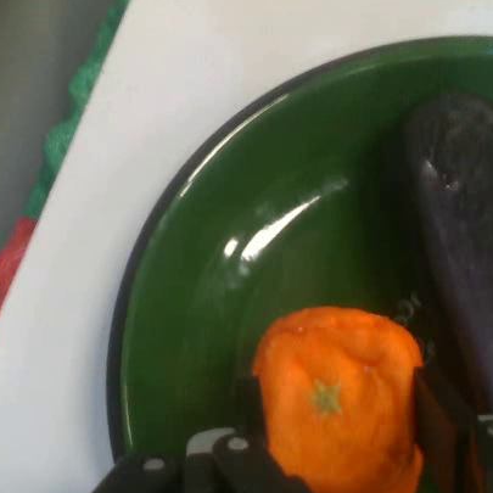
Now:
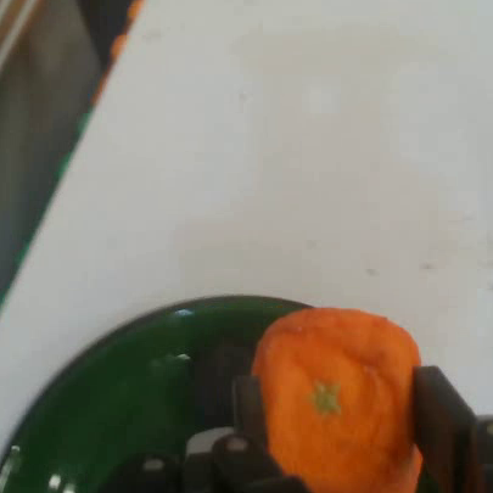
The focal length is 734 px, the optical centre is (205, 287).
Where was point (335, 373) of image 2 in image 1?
moved
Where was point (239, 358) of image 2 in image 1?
[481, 114]
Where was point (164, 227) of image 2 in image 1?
out of view
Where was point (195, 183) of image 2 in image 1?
out of view
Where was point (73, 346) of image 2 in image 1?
[204, 124]
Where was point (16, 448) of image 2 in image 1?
[149, 242]
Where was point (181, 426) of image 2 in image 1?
[372, 226]
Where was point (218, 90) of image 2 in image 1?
out of view
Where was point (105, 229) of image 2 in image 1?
out of view
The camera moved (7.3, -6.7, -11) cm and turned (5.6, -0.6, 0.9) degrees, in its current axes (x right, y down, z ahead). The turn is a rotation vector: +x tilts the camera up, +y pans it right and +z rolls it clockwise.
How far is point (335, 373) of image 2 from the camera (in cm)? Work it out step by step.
In image 1: it moved, so can't triangulate
Depth ≈ 18.2 cm
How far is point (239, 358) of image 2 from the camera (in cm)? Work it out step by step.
In image 1: (481, 114)
Lens distortion: small
Corrected for the turn = (481, 114) rotated by (-5.6, 0.6, -0.9) degrees = (483, 183)
Parallax in x = 483 - 239 = 244 px
Pixels from centre = 483 - 205 = 278 px
Depth = (focal length · move right - pixels from centre · move ahead) / parallax = (734 · 7.3 - 278 · (-11)) / 244 = (5358.2 - (-3058)) / 244 = 8416.2 / 244 = 34.5 cm
